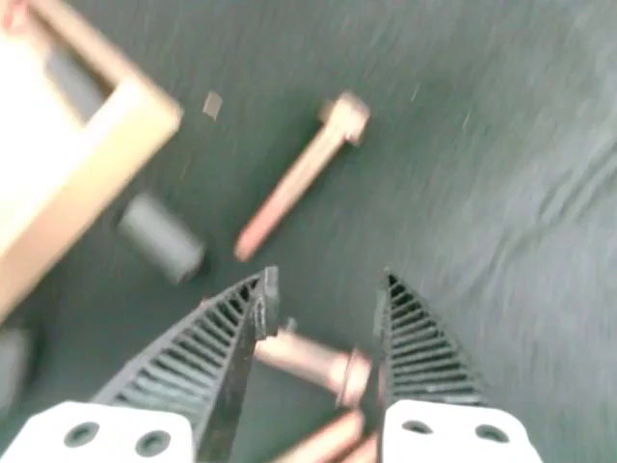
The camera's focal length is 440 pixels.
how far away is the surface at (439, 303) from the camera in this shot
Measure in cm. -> About 15.6 centimetres
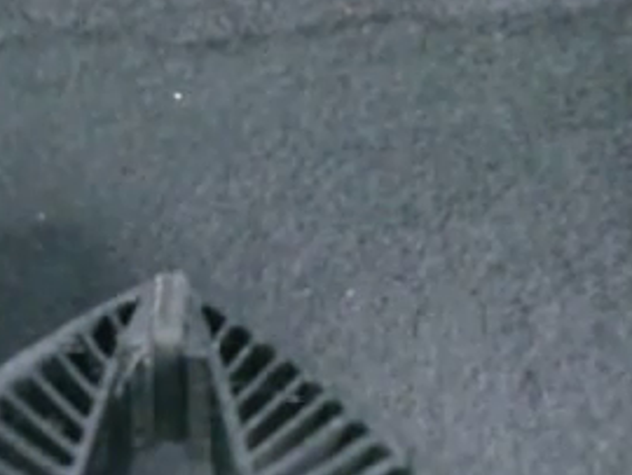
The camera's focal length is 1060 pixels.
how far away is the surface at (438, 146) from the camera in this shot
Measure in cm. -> About 14.9 centimetres
